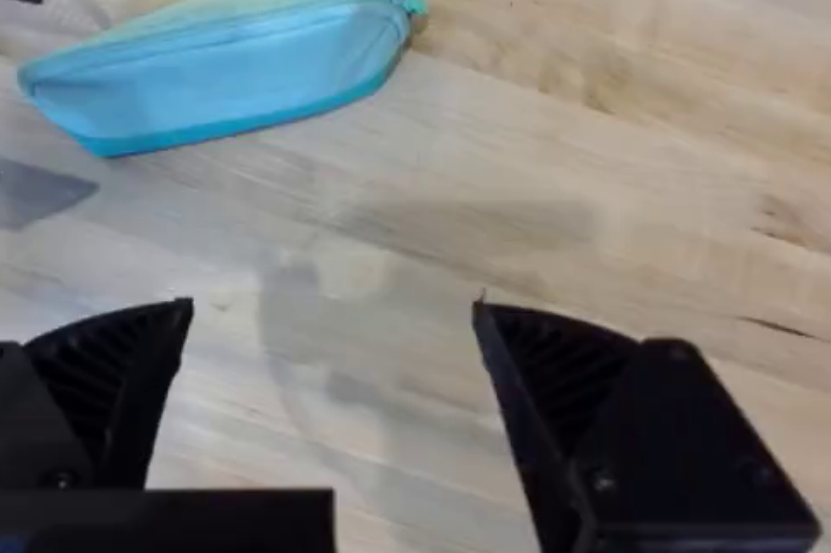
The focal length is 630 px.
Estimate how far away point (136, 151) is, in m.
0.43
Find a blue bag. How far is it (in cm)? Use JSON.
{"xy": [278, 47], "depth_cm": 34.8}
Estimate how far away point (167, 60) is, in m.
0.34
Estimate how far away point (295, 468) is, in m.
0.45
